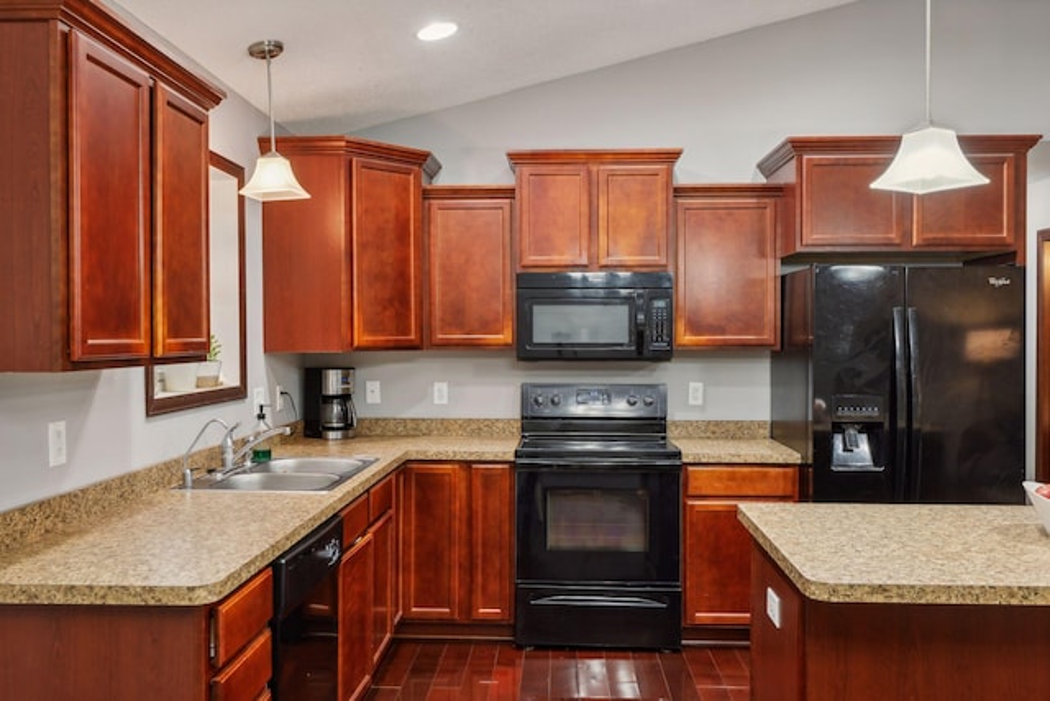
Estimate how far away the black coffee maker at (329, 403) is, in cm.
351.2
